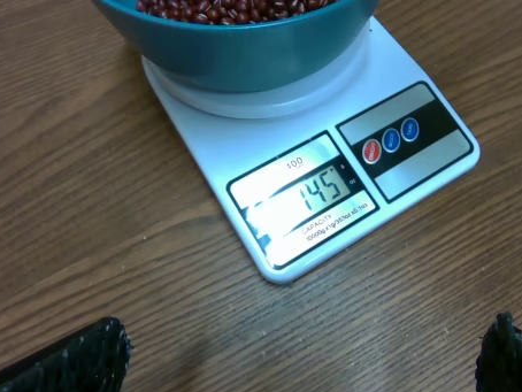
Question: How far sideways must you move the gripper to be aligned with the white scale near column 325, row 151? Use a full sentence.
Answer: The left-right offset of the white scale with respect to the end effector is 0.9 centimetres to the right.

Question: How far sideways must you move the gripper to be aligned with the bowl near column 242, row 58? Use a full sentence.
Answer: The left-right offset of the bowl with respect to the end effector is 2.9 centimetres to the left.

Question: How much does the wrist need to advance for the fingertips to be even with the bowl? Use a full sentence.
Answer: Only counting the approach direction, the bowl is forward of the fingertip plane by 10.0 centimetres.

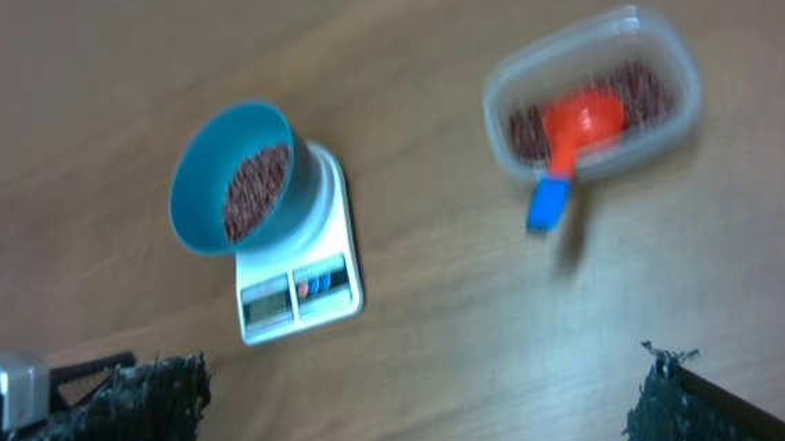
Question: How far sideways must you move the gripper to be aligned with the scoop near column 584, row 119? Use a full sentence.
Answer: The left-right offset of the scoop near column 584, row 119 with respect to the end effector is 12.6 centimetres to the right.

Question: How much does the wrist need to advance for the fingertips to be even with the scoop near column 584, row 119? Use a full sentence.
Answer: Only counting the approach direction, the scoop near column 584, row 119 is forward of the fingertip plane by 29.6 centimetres.

